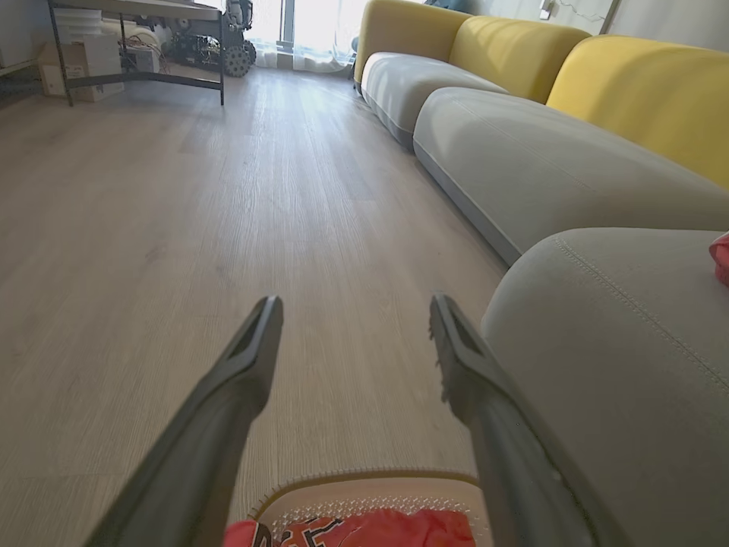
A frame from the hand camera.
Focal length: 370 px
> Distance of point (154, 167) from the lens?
about 127 cm
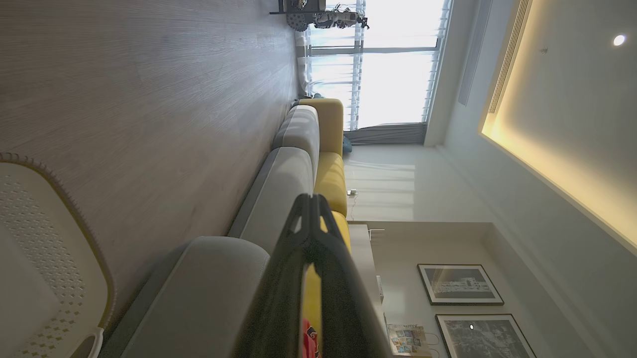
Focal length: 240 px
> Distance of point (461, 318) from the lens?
about 192 cm
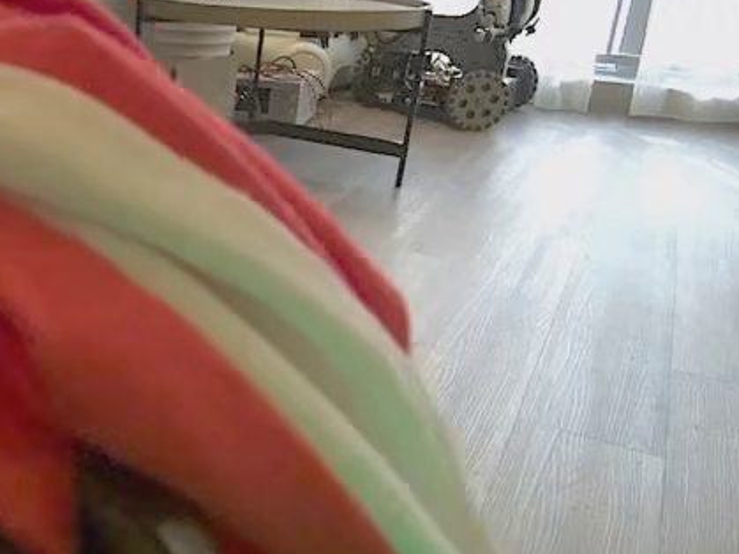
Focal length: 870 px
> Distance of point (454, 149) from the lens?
about 290 cm
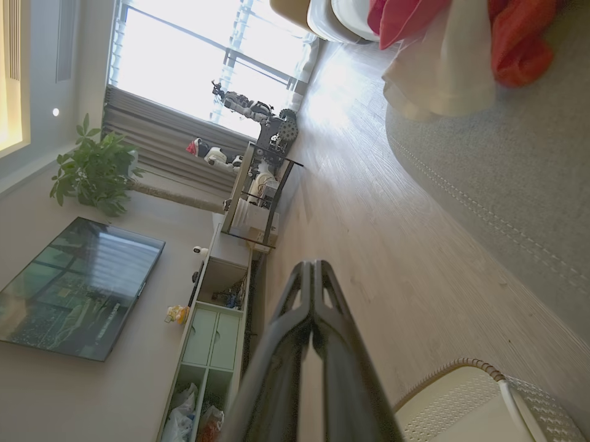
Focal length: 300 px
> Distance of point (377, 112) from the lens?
about 131 cm
